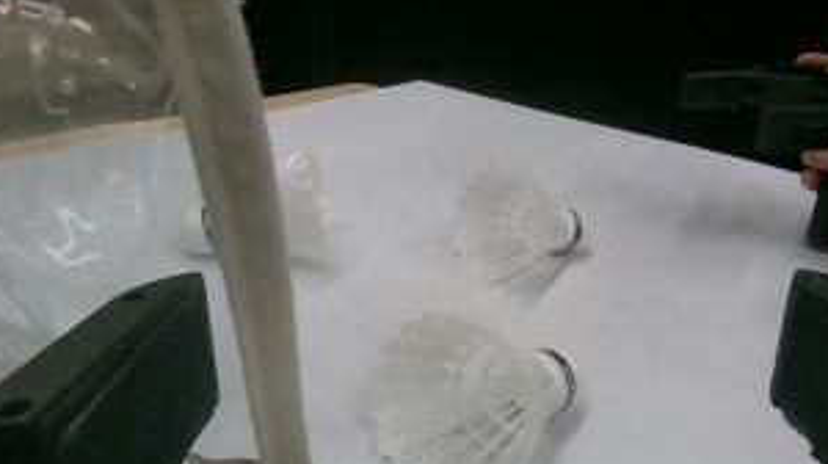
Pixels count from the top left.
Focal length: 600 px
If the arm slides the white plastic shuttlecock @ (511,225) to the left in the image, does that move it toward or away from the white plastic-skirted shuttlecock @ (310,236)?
toward
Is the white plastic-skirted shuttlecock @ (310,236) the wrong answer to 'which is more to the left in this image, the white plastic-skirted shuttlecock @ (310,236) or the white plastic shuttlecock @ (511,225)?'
no
